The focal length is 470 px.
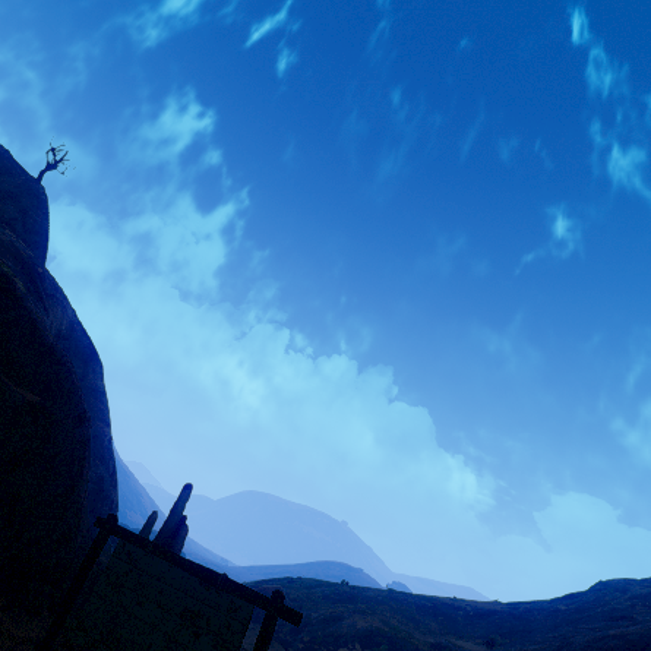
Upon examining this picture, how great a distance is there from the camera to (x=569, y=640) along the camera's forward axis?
88.7 ft

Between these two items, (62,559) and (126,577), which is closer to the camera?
(126,577)

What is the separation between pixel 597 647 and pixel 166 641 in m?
26.0

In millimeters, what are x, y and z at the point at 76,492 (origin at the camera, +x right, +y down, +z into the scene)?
(-6701, 4403, 12344)

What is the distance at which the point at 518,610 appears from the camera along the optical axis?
4021 cm

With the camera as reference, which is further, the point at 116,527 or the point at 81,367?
the point at 81,367

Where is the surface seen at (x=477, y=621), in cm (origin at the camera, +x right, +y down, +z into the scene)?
(1116, 2212, 3924)

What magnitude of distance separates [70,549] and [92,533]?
52.6ft

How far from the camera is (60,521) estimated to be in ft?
37.7

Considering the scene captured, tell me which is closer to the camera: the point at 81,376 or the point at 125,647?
the point at 125,647

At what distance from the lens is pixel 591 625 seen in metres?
32.1

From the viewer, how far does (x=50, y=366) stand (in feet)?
43.3

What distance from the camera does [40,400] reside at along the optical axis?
38.9 ft

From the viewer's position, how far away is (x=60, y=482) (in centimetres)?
1161

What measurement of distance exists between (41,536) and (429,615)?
36951mm

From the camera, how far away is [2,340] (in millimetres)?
12020

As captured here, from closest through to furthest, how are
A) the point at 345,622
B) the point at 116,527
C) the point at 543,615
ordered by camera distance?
the point at 116,527 → the point at 345,622 → the point at 543,615

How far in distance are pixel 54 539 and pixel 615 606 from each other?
37.1m

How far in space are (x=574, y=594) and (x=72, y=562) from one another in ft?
155

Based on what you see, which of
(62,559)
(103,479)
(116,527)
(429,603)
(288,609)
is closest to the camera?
(288,609)

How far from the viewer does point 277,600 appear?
19.9ft

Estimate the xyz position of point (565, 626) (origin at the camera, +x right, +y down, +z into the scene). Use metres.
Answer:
(15.23, 19.28, 34.21)

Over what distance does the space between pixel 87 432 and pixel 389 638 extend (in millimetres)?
24703
